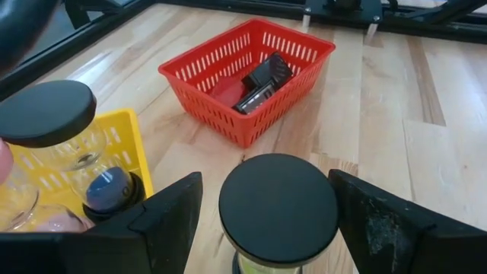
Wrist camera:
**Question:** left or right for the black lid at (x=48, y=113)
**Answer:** left

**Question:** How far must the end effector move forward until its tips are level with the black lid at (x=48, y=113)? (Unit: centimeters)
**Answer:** 2.4 centimeters

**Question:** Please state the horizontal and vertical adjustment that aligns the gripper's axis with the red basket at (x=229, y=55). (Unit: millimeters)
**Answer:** 30 millimeters left and 49 millimeters up

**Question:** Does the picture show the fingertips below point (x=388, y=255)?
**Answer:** no

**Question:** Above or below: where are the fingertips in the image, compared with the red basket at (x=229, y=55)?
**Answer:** below

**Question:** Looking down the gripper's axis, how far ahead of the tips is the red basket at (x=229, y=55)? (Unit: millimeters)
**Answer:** 217 millimeters

